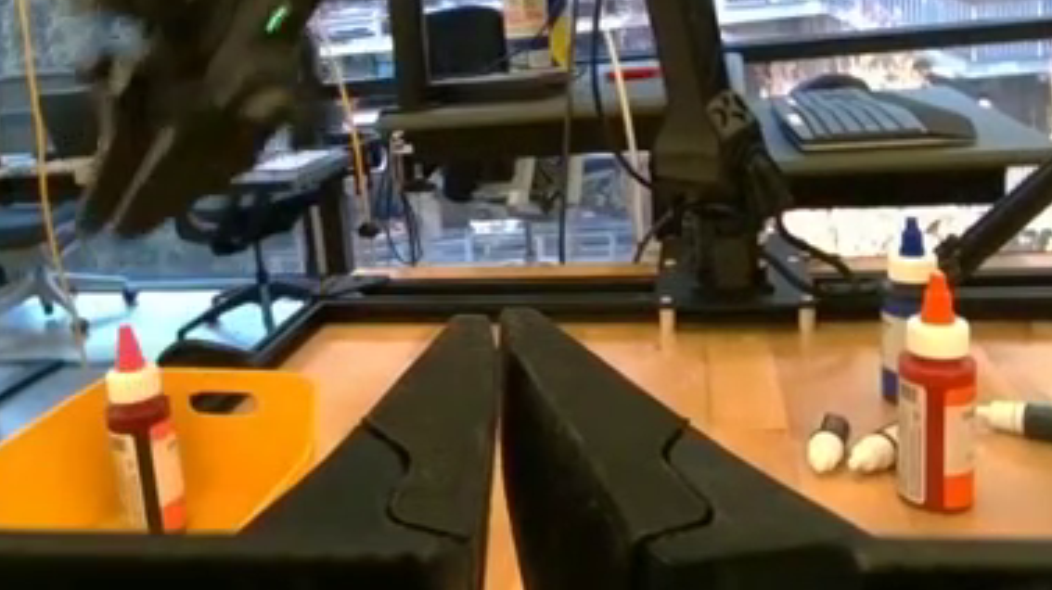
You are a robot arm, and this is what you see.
Q: If I put my fingers on the left side of the red-capped bottle near (140,421), from the camera's view, are they between the red-capped bottle near (140,421) and the red bottle near (939,368)?
1: yes 2: no
A: 2
Q: Sliding the red bottle near (939,368) toward the red-capped bottle near (140,421)? Push it right or left, as the camera sees it?
1: left 2: right
A: 1
